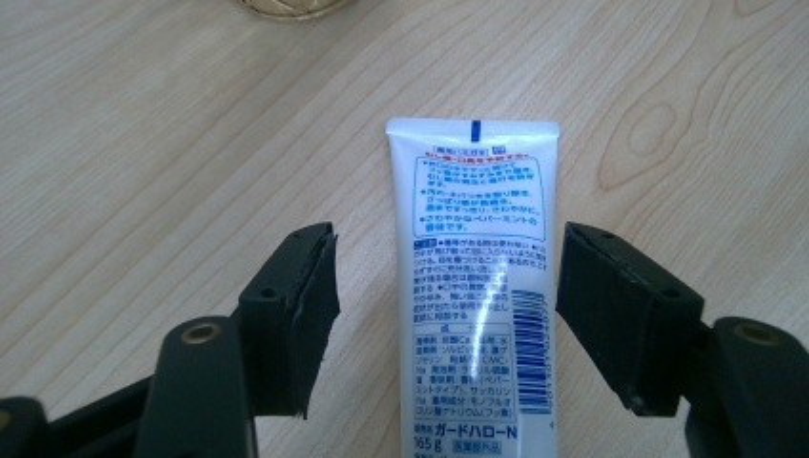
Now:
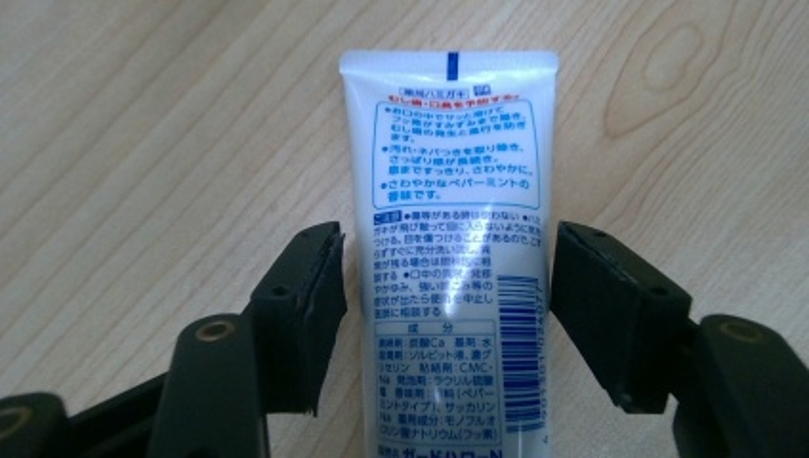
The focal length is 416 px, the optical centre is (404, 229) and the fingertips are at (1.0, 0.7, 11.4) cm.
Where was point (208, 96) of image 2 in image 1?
[280, 148]
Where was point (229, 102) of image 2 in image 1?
[296, 153]
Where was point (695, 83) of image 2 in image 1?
[671, 148]
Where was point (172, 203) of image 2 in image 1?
[245, 231]
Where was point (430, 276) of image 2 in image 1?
[458, 288]
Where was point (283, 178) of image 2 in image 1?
[336, 214]
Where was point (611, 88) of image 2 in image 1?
[603, 151]
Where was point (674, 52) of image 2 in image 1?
[653, 125]
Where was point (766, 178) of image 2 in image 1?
[734, 225]
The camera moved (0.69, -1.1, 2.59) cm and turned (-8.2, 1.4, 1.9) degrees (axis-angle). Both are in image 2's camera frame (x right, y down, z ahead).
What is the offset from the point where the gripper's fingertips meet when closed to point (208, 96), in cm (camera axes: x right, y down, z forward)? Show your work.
Same point in image 1: (280, 148)
Lens distortion: small
Without the rotation = (280, 148) rotated by (8.2, -1.4, -1.9) degrees = (260, 88)
Shift in x = 260 − 208 = 52 px
Pixels from centre = 260 − 404 = -144 px
Depth = (focal length × move right − pixels from centre × move ahead) / shift = (416 × 0.69 − (-144) × 2.59) / 52 = (287.04 − (-372.96)) / 52 = 660 / 52 = 12.7 cm
Right of the camera = (x − centre x) × depth / focal length = (208 − 404) × 12.7 / 416 = -6.0 cm
Down from the camera = (y − centre y) × depth / focal length = (96 − 229) × 12.7 / 416 = -4.1 cm
Offset = (right, down, depth) − fingertips = (-6.0, -4.1, 12.7) − (1.0, 0.7, 11.4) = (-7.0, -4.8, 1.3) cm
Between the fingers? no
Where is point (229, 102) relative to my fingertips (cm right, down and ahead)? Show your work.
Same point in image 1: (296, 153)
Lens distortion: small
Without the rotation = (296, 153) rotated by (8.2, -1.4, -1.9) degrees = (277, 93)
Shift in x = 277 − 229 = 48 px
Pixels from centre = 277 − 404 = -127 px
Depth = (focal length × move right − pixels from centre × move ahead) / shift = (416 × 0.69 − (-127) × 2.59) / 48 = (287.04 − (-328.93)) / 48 = 615.97 / 48 = 12.8 cm
Right of the camera = (x − centre x) × depth / focal length = (229 − 404) × 12.8 / 416 = -5.4 cm
Down from the camera = (y − centre y) × depth / focal length = (102 − 229) × 12.8 / 416 = -3.9 cm
Offset = (right, down, depth) − fingertips = (-5.4, -3.9, 12.8) − (1.0, 0.7, 11.4) = (-6.4, -4.6, 1.4) cm
Between the fingers? no
